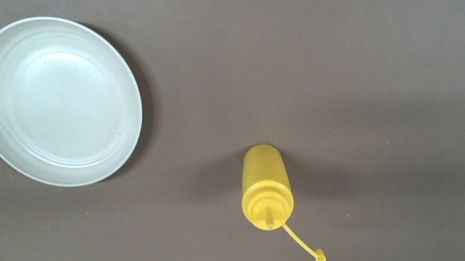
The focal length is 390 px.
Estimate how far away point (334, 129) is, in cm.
46.8
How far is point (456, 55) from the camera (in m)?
0.439
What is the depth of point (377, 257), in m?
0.521
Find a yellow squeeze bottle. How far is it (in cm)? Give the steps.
Pixel: (266, 199)
Edge pixels: (250, 221), (293, 202)
Apparent span = sqrt((293 - 250)**2 + (221 - 202)**2) = 47 px
Physical span ~ 4.3 cm
Distance from the camera = focal length * physical span / apparent span = 390 * 4.3 / 47 = 35.7 cm
